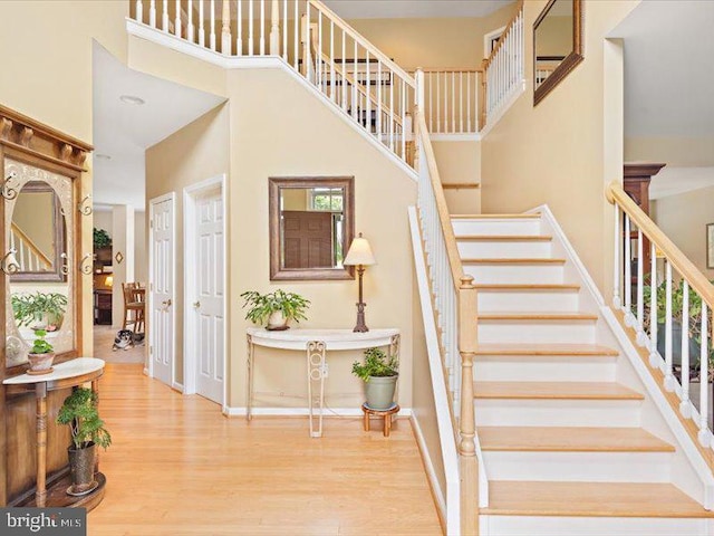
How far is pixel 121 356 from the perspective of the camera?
569 cm

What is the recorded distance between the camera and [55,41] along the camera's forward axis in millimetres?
2232

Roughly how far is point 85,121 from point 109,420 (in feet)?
7.87

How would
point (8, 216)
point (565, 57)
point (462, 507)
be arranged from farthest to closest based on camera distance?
point (565, 57)
point (8, 216)
point (462, 507)

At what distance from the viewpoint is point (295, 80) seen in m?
3.44

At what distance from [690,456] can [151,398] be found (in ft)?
13.6

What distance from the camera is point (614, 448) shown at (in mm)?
1842

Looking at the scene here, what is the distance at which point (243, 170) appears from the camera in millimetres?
3471

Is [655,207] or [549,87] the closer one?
[549,87]

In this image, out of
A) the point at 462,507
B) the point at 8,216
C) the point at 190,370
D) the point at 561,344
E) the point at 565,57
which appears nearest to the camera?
the point at 462,507

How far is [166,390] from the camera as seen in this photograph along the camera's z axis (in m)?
4.16

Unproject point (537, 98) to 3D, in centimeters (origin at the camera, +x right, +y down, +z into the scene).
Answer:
(155, -145, 338)

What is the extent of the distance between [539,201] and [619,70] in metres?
1.15

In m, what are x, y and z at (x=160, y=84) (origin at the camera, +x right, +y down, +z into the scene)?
(-1.59, -1.48, 3.17)

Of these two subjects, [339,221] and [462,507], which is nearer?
[462,507]

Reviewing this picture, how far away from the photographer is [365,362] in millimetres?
3359

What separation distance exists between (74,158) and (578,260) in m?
3.34

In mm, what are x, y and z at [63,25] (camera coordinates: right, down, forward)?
(-1701, -1404, 2277)

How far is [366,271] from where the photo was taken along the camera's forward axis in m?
3.50

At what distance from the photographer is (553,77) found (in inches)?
121

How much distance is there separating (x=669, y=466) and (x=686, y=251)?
4.65 m

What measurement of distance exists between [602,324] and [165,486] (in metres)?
2.80

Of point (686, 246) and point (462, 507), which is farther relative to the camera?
point (686, 246)
